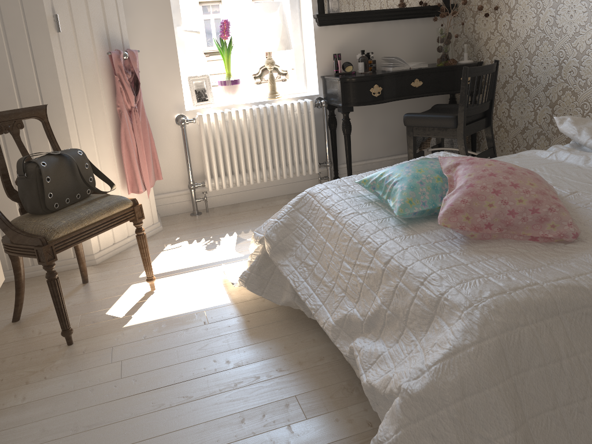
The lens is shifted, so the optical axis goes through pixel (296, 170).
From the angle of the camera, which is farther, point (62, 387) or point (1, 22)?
point (1, 22)

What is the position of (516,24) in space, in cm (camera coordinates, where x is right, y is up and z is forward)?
(141, 93, 326)

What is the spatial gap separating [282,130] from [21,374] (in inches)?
86.0

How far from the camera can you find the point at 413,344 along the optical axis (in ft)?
3.89

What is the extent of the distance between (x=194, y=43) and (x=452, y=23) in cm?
194

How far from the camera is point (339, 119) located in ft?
12.3

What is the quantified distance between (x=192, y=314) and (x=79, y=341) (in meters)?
0.45

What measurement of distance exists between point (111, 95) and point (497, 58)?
8.22 feet

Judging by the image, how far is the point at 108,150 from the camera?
9.30ft

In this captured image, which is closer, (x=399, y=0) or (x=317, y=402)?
(x=317, y=402)

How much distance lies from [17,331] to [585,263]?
2.12m

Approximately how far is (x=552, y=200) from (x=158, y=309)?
1.63 meters

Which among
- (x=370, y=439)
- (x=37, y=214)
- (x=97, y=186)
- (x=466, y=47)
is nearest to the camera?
(x=370, y=439)

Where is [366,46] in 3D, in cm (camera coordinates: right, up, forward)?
(51, 90, 370)

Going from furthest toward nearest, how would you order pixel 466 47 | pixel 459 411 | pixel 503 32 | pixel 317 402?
pixel 466 47, pixel 503 32, pixel 317 402, pixel 459 411

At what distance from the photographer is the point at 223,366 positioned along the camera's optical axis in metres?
1.77

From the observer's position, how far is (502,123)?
11.6 ft

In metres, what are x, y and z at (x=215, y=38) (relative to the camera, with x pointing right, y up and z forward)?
(-0.55, 0.89, 3.45)

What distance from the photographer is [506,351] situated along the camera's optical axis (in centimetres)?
101

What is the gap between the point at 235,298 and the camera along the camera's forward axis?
226 centimetres

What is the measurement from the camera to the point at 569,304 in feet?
3.52

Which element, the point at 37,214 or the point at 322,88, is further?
the point at 322,88

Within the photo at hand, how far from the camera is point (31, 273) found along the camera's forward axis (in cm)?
267
